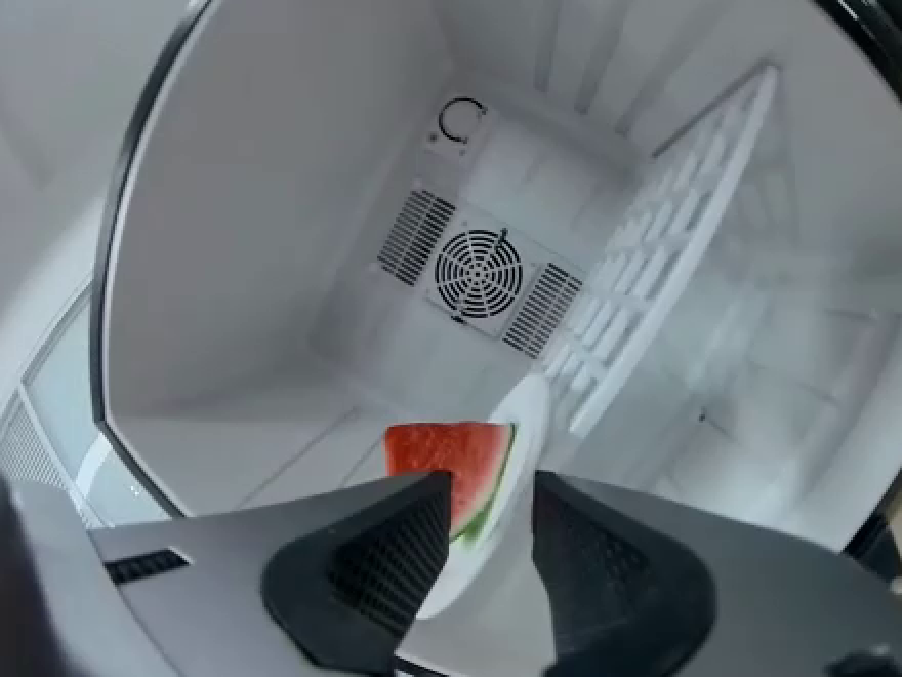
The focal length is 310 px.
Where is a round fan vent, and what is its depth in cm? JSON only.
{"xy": [480, 271], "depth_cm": 28.8}
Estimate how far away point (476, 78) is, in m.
0.250
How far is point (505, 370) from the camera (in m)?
0.307
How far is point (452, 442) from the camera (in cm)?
16.8
